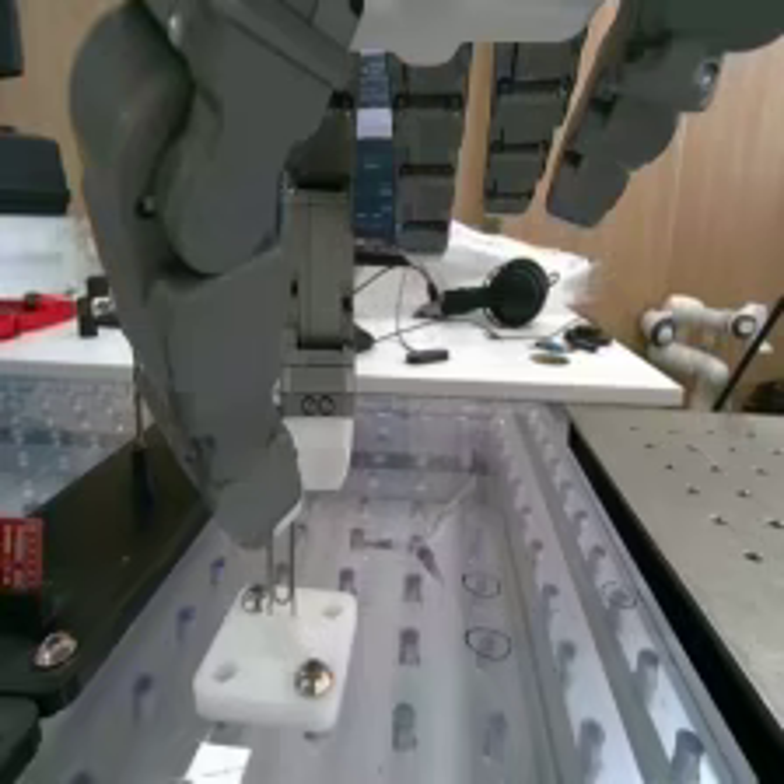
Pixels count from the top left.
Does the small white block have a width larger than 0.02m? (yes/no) yes
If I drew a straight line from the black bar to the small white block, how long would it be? Around 0.085m, point to point.
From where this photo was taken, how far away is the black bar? The black bar sits about 0.180m away.
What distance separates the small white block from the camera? 0.139m or so.
